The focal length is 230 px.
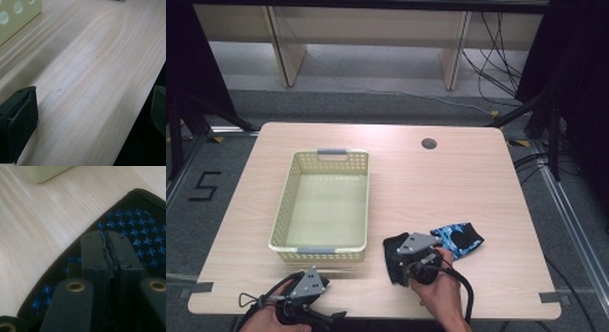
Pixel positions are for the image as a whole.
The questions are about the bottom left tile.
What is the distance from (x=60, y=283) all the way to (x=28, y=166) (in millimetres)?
101

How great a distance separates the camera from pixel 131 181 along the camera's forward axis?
16.4 cm

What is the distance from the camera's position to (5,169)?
0.162 m

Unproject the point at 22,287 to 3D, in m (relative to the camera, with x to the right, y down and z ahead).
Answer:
(-0.035, 0.022, 0.131)

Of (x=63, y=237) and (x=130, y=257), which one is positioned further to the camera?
(x=63, y=237)

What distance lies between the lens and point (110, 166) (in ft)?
0.553

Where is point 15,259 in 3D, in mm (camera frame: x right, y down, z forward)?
(-40, 6, 137)

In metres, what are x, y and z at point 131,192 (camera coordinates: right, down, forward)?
(0.034, -0.040, 0.159)

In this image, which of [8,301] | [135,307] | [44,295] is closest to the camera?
[135,307]

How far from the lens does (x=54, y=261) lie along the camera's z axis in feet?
0.440

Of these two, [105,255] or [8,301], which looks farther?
[8,301]

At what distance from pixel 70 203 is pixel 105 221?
0.106 ft

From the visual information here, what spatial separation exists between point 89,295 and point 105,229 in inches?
2.74

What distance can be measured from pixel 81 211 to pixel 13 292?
0.221 ft

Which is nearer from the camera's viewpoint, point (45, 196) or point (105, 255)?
point (105, 255)

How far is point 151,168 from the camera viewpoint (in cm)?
17.0

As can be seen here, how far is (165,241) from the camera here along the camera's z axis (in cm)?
12.7

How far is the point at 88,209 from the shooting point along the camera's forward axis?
15.3 centimetres

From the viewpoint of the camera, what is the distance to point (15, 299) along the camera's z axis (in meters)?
0.128

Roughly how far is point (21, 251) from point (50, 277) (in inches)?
1.57

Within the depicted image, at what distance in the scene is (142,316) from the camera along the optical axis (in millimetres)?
69

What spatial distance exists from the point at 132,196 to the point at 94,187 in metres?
0.027

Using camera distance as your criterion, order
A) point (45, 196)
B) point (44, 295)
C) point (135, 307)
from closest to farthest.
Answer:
1. point (135, 307)
2. point (44, 295)
3. point (45, 196)
